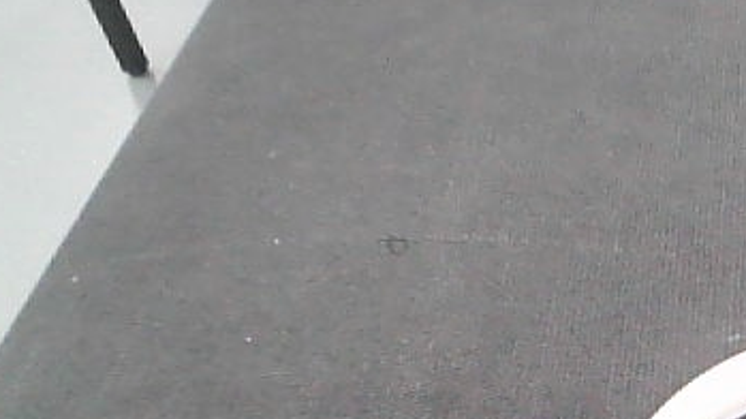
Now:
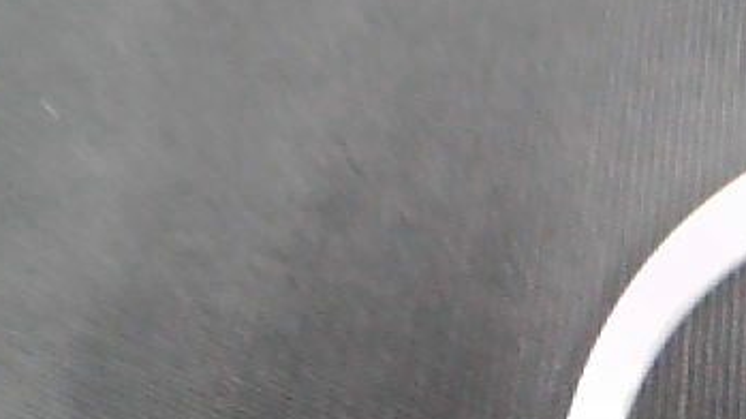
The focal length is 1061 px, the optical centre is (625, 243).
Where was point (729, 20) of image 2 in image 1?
[705, 283]
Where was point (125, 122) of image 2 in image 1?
[299, 347]
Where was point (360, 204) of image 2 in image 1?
[456, 397]
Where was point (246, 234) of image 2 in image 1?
[379, 417]
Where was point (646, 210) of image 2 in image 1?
[649, 401]
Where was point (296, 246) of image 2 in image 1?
out of view
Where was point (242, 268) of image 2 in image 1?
out of view
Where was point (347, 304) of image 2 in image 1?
out of view
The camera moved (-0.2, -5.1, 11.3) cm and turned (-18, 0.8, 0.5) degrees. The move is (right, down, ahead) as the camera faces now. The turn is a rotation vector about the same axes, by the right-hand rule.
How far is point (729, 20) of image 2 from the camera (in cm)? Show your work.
In image 1: (705, 283)
Lens distortion: small
Corrected for the turn = (705, 283) rotated by (18, -0.8, -0.5) degrees = (692, -59)
Parallax in y = -59 - 20 = -79 px
Pixels from centre = -59 - 243 = -302 px
Depth = (focal length × move down - pixels from centre × move ahead) / parallax = (1061 × (-5.1) - (-302) × 11.3) / (-79) = (-5411.1 - (-3412.6)) / (-79) = -1998.5 / (-79) = 25.3 cm
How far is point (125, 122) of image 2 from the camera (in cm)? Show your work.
In image 1: (299, 347)
Lens distortion: small
Corrected for the turn = (299, 347) rotated by (18, -0.8, -0.5) degrees = (276, 12)
Parallax in x = 276 - 125 = 151 px
Pixels from centre = 276 - 625 = -349 px
Depth = (focal length × move right - pixels from centre × move ahead) / parallax = (1061 × (-0.2) - (-349) × 11.3) / 151 = (-212.2 - (-3943.7)) / 151 = 3731.5 / 151 = 24.7 cm
